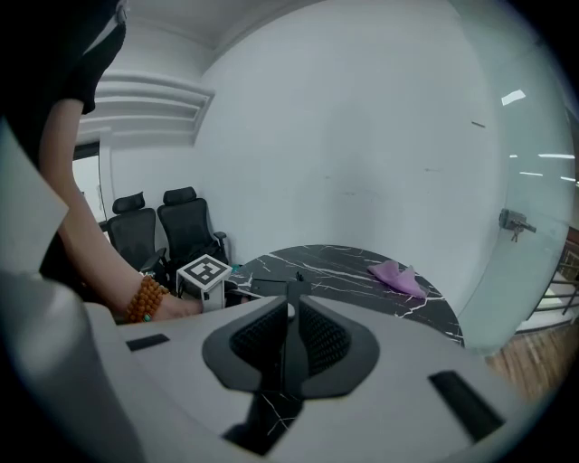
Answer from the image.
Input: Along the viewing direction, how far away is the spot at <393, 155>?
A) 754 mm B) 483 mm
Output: B
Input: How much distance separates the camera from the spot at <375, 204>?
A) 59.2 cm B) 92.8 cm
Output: A
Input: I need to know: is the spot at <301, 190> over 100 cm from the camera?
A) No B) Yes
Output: A
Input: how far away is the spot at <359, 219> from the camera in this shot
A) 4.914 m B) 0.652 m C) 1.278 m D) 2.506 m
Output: B
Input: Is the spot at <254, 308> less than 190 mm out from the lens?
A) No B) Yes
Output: B
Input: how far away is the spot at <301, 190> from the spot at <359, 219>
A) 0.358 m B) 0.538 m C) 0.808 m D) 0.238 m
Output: A
